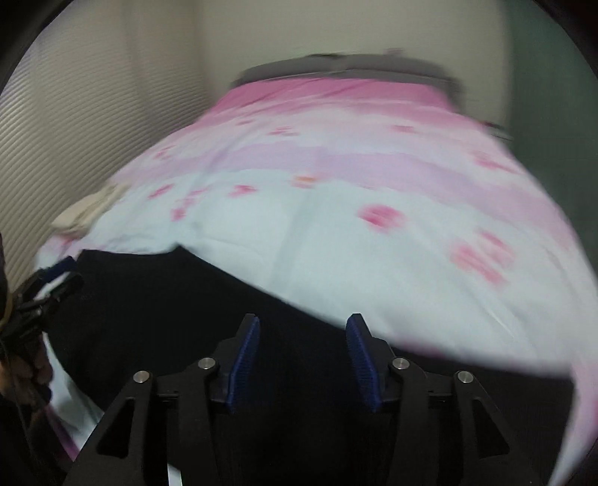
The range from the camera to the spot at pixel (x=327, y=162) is 46.4cm.
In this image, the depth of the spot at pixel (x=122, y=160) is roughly 123.6cm.
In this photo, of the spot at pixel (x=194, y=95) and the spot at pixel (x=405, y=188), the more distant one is the spot at pixel (x=194, y=95).
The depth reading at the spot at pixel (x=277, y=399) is 19.6cm.
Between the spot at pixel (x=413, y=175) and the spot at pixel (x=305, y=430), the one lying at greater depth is the spot at pixel (x=413, y=175).
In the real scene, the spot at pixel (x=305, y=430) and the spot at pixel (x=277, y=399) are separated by 4.3cm, point to point.
